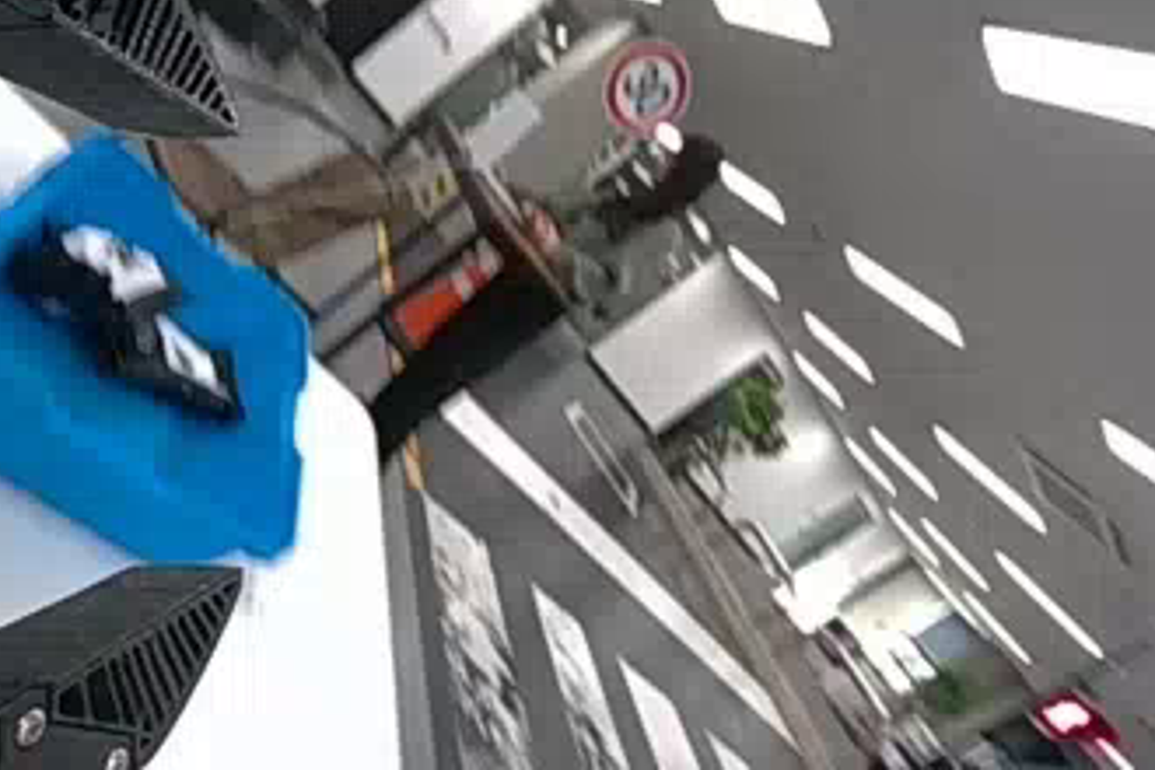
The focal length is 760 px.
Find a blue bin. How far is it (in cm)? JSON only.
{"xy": [103, 463], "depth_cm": 40.0}
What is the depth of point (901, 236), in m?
4.474
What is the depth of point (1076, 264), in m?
3.232
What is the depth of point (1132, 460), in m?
3.750
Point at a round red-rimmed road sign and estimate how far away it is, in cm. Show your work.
Pixel: (649, 82)
Endpoints: (649, 43), (649, 134)
Size in the image = 134 - 43 = 91 px
Real size ≈ 45.4 cm
Depth = focal length * real size / size in the image = 760 * 45.4 / 91 = 379.2 cm
